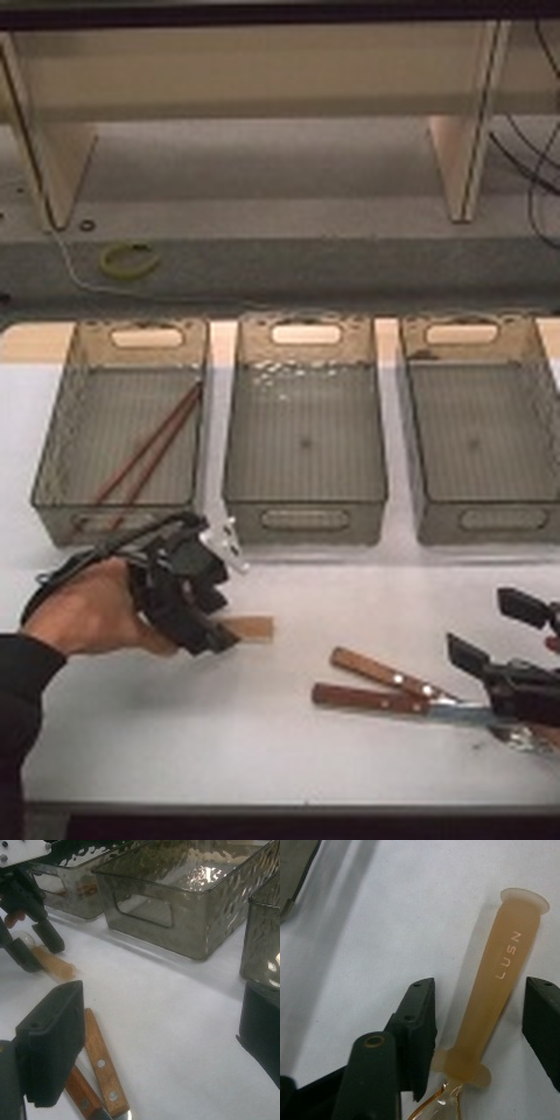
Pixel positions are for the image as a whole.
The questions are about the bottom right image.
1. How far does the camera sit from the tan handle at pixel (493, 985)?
9.9 cm
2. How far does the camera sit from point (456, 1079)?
9.9 cm
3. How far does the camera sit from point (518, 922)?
9.9 cm
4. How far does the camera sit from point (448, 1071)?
9.9 cm
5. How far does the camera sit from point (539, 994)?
7.7 cm
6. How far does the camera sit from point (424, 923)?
11.5 cm
